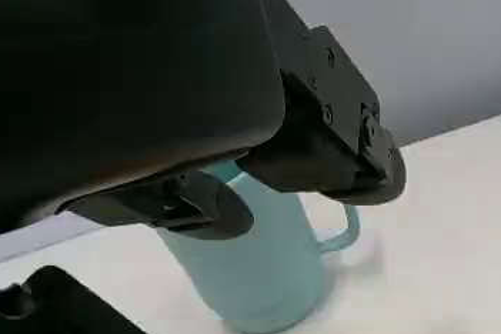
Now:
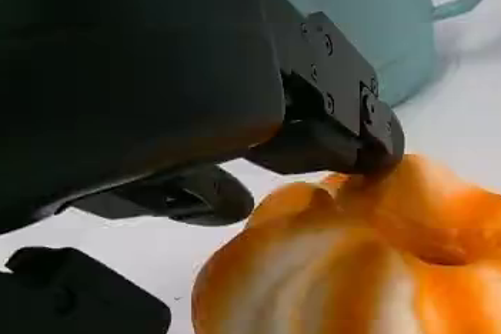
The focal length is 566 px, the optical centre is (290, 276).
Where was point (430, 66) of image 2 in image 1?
[321, 286]
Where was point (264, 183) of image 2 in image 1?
out of view
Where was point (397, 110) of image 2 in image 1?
[300, 325]
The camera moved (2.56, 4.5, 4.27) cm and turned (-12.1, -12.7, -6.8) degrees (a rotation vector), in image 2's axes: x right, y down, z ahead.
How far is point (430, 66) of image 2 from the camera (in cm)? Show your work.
In image 1: (321, 286)
Lens distortion: small
Corrected for the turn = (321, 286) rotated by (12.1, 12.7, 6.8) degrees = (458, 175)
Disparity in y = 175 − 66 = 109 px
Pixels from centre = 175 − 276 = -101 px
Depth = (focal length × move down − pixels from centre × move ahead) / disparity = (566 × 4.5 − (-101) × 4.27) / 109 = (2547 − (-431.27)) / 109 = 2978.27 / 109 = 27.3 cm
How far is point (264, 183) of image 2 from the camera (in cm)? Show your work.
In image 1: out of view, so can't triangulate
Estimated depth ≈ 27.2 cm
